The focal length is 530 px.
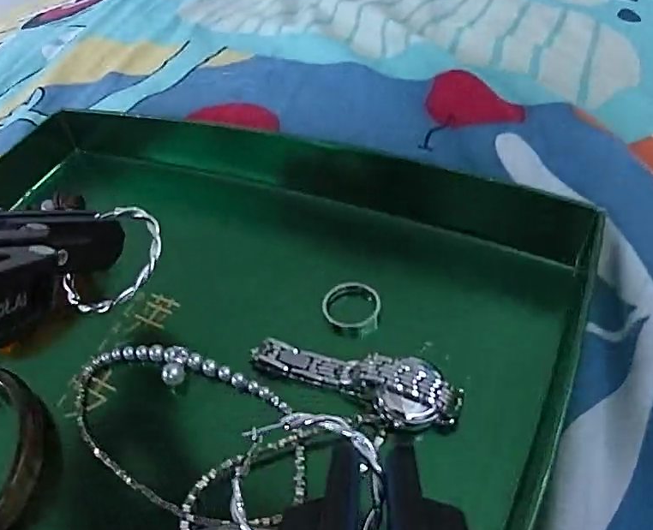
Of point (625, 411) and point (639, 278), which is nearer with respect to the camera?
point (625, 411)

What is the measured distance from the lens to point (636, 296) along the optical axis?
0.490 feet

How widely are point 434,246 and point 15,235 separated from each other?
5.95 inches

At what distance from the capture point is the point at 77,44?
486mm

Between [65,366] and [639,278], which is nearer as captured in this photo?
[639,278]

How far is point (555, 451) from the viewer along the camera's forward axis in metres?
0.112

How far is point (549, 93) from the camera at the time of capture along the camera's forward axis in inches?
10.15

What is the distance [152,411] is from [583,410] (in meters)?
0.139

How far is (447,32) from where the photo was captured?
0.340 metres

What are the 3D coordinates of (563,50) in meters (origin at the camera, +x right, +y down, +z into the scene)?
(0.159, -0.153, 0.316)

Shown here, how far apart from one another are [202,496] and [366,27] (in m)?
0.331

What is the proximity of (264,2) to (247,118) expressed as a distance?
0.246 m

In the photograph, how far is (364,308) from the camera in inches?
7.40

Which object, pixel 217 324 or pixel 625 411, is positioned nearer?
pixel 625 411

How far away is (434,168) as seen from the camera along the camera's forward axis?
0.635ft

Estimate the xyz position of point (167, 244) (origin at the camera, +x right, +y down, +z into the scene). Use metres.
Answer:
(-0.070, -0.010, 0.226)

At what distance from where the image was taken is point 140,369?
7.12 inches

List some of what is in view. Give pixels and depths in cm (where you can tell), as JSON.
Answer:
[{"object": "silver ring", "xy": [351, 307]}, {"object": "green tray", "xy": [587, 259]}, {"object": "silver watch", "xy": [381, 383], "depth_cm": 15.5}, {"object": "bead necklace", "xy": [150, 357]}, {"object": "twisted silver hoop", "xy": [145, 270]}]
